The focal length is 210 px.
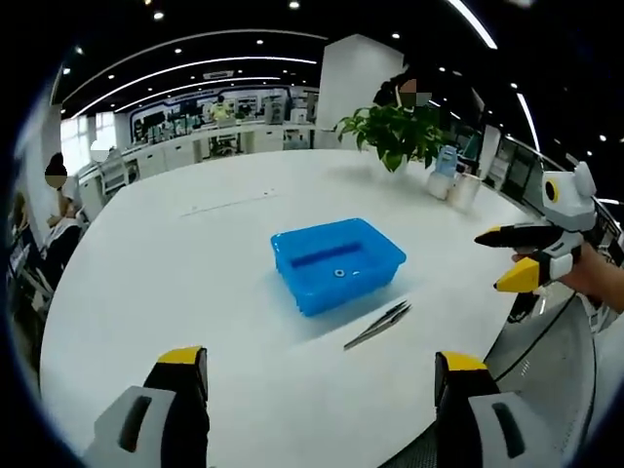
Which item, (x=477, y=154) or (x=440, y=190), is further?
(x=477, y=154)

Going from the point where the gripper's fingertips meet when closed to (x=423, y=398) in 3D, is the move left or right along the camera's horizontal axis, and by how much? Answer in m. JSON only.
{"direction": "right", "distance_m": 0.111}

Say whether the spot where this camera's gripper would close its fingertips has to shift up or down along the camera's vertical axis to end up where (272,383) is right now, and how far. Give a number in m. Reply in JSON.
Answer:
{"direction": "down", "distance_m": 0.081}

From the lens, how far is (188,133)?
3.45 meters

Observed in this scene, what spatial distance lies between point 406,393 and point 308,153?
1.04 metres

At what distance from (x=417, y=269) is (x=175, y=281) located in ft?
1.37

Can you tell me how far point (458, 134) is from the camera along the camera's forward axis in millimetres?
3559

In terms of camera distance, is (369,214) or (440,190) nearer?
(369,214)

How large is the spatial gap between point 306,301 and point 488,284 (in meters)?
0.39

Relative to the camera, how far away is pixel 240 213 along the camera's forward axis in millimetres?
443

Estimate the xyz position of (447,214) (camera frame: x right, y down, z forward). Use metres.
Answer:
(0.396, -0.118, 0.569)

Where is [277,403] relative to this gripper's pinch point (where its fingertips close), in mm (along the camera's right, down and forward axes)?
(-51, 95, 49)

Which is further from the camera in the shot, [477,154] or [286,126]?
[286,126]

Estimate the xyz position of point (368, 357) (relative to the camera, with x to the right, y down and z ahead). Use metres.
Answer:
(0.052, 0.124, 0.216)

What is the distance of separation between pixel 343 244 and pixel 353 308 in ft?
0.42

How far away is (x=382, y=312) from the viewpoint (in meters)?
0.27

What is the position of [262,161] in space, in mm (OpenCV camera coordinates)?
(-262, -389, 798)

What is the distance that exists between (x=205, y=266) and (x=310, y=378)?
0.24 metres

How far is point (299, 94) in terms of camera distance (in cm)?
425.2

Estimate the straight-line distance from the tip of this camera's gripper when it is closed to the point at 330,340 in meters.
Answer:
0.12

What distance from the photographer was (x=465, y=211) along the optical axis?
24.17 inches

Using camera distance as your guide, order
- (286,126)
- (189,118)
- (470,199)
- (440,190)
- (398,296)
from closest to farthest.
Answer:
(398,296) < (470,199) < (440,190) < (286,126) < (189,118)

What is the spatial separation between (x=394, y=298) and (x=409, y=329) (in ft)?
0.18

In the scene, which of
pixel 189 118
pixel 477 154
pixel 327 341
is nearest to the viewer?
pixel 327 341

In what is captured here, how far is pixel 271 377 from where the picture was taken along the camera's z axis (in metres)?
0.19

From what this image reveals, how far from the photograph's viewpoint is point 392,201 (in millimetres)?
583

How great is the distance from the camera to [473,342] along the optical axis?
0.746 feet
